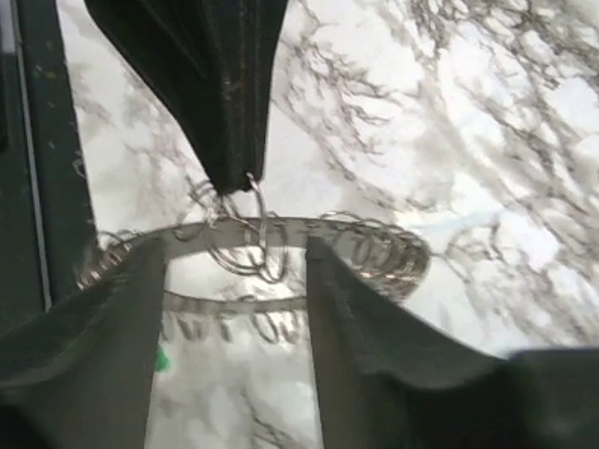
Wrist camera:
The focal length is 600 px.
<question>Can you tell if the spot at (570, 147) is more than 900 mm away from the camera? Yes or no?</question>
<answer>No</answer>
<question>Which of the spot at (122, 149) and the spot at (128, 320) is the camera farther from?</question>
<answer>spot at (122, 149)</answer>
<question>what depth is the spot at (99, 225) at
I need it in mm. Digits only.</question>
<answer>382</answer>
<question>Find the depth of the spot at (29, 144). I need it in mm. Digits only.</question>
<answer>421</answer>
